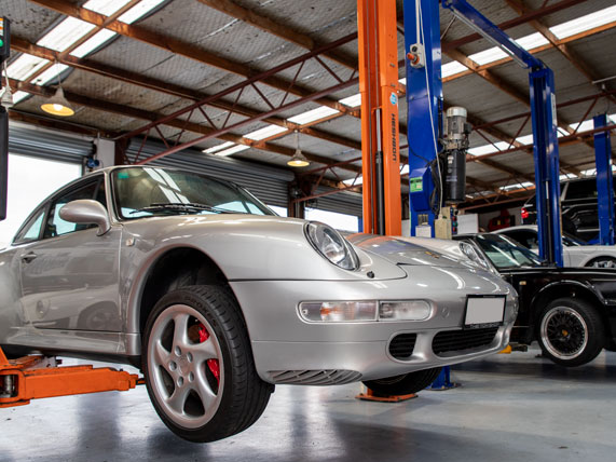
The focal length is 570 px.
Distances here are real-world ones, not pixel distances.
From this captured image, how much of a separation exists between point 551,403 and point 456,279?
183cm

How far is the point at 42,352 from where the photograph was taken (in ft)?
9.43

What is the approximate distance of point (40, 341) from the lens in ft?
9.25

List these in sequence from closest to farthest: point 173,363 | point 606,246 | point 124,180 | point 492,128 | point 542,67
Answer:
point 173,363
point 124,180
point 542,67
point 606,246
point 492,128

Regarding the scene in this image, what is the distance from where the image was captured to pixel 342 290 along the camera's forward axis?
1875mm

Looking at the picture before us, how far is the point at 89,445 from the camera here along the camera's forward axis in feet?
8.95

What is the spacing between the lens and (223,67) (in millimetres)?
9760

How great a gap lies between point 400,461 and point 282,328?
872 millimetres

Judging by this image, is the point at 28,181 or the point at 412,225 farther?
the point at 28,181

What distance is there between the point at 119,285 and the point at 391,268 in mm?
1150

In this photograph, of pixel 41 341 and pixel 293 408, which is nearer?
pixel 41 341

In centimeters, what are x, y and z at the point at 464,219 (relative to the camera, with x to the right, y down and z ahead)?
(611, -44, 2200)

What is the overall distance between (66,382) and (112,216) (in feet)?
2.45

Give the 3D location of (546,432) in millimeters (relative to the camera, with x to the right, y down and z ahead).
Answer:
(1177, 993, 2727)

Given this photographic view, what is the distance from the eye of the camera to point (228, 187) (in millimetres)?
3113

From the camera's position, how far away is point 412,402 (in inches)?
142

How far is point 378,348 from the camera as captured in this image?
1.90m

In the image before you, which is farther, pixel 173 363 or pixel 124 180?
pixel 124 180

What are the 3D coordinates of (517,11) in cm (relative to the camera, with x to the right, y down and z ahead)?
(293, -307, 797)

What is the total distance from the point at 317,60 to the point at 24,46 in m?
4.42

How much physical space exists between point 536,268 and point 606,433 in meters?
2.39

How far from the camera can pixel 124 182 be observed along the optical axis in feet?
9.18

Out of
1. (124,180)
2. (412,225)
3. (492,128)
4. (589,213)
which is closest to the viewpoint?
(124,180)
